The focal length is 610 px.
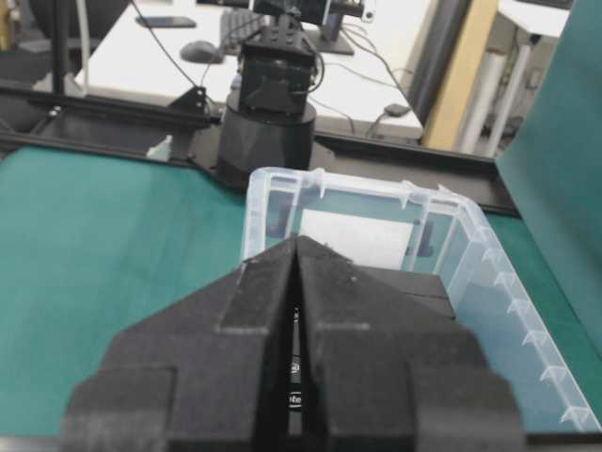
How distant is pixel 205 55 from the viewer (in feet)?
3.967

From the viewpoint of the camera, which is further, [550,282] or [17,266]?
[550,282]

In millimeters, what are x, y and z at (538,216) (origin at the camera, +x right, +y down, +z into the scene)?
(300, -25, 758)

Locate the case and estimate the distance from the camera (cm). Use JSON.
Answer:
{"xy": [273, 202], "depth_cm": 50.3}

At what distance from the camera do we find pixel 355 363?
0.083 meters

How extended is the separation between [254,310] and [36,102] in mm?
906

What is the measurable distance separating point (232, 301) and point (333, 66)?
1.255 meters

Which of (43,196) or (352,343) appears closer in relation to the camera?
(352,343)

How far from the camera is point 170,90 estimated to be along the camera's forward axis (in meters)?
1.069

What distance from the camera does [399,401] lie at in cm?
7.8

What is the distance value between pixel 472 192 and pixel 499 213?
5.2 cm

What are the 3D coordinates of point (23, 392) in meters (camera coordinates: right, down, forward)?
(-0.213, 0.122, 0.476)

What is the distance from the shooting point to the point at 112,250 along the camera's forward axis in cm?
64.7

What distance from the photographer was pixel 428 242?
1.696ft

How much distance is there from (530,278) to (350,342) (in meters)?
0.682

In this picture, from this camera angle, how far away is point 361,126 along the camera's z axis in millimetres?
1080

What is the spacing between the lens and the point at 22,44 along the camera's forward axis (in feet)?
4.406

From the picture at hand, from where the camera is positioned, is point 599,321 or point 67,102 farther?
point 67,102
